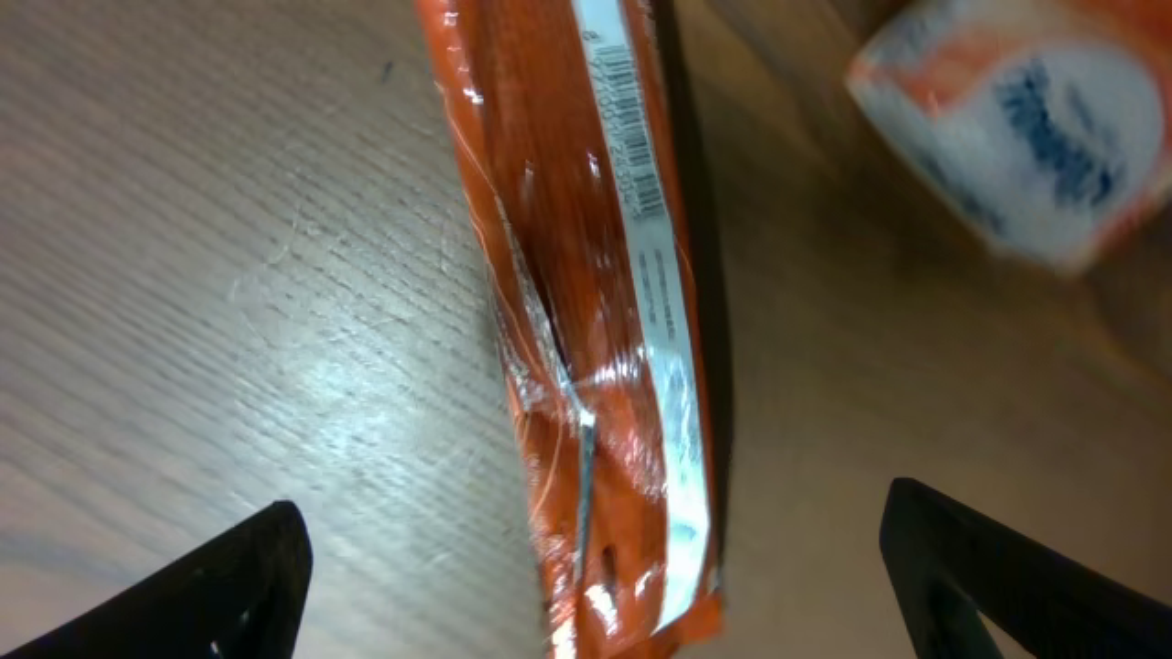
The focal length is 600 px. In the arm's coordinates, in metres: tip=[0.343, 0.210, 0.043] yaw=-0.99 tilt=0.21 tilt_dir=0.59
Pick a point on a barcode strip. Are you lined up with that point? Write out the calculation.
Barcode strip: at (625, 118)
Spot straight below the gripper: (581, 443)
Error right in the image ≈ 0.009 m
Error up in the image ≈ 0.070 m
Image right, in the arm's axes = (cos(yaw), sin(yaw)) = (cos(-0.99), sin(-0.99)) = (0.549, -0.836)
Image up, in the arm's axes = (-sin(yaw), cos(yaw)) = (0.836, 0.549)
Move = error right × image right + error up × image up = 0.009 × (0.549, -0.836) + 0.070 × (0.836, 0.549) = (0.063, 0.031) m
New position = tip + move = (0.343, 0.210) + (0.063, 0.031) = (0.406, 0.241) m
Length of the move = √(0.063² + 0.031²) = 0.070 m
Lined up (within 0.02 m)? 0.070 ≥ 0.02, so no
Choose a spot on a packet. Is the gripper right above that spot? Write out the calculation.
Packet: at (546, 64)
Spot straight below the gripper: (581, 443)
Error right in the image ≈ -0.007 m
Error up in the image ≈ 0.079 m
Image right, in the arm's axes = (cos(yaw), sin(yaw)) = (cos(-0.99), sin(-0.99)) = (0.549, -0.836)
Image up, in the arm's axes = (-sin(yaw), cos(yaw)) = (0.836, 0.549)
Move = error right × image right + error up × image up = -0.007 × (0.549, -0.836) + 0.079 × (0.836, 0.549) = (0.062, 0.049) m
New position = tip + move = (0.343, 0.210) + (0.062, 0.049) = (0.405, 0.259) m
Length of the move = √(0.062² + 0.049²) = 0.079 m
Lined up (within 0.02 m)? 0.079 ≥ 0.02, so no
